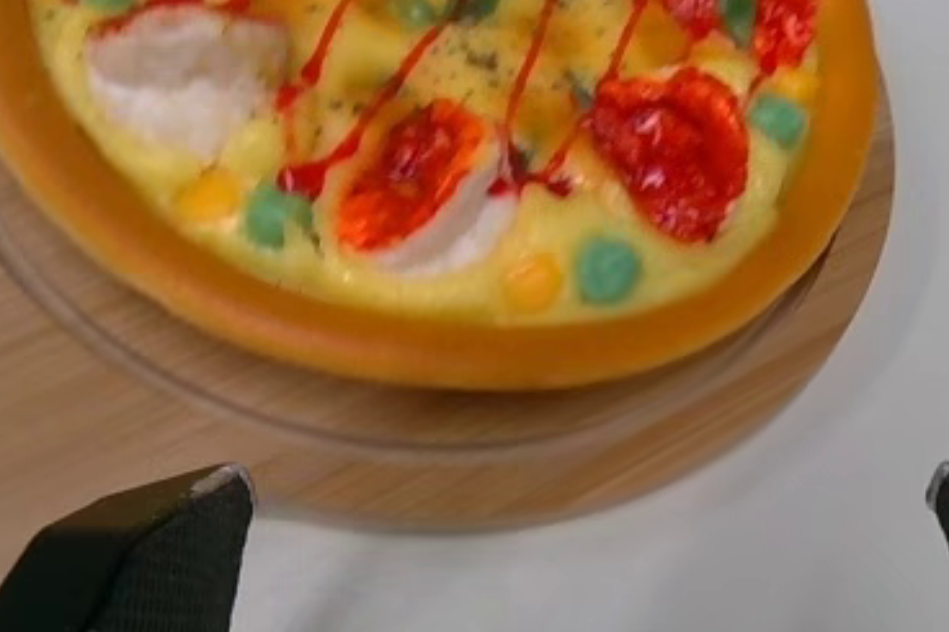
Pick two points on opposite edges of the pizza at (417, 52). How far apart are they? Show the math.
True size ≈ 13.7 cm
Opposite edges: (39, 52), (849, 52)
Size in the image = 849 - 39 = 810 px
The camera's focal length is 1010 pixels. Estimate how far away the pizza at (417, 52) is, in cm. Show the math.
Distance = focal length × true size / size in the image = 1010 × 13.7 / 810 = 17.1 cm
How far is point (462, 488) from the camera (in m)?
0.159
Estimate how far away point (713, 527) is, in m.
0.171
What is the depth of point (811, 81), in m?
0.182
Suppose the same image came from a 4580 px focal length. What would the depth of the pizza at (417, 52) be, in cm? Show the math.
Distance = focal length × true size / size in the image = 4580 × 13.7 / 810 = 77.5 cm
